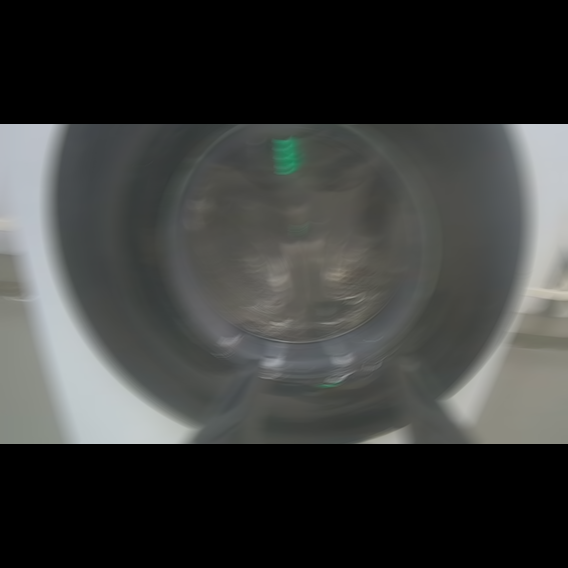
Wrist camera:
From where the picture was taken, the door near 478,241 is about 12.1 inches away.
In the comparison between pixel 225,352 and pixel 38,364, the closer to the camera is pixel 225,352.
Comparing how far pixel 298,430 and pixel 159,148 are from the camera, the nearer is pixel 159,148.
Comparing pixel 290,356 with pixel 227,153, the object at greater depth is pixel 290,356.
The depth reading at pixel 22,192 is 13.5 inches.
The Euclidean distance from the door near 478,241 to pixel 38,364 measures 39.7 inches.
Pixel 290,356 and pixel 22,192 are 12.8 inches apart.
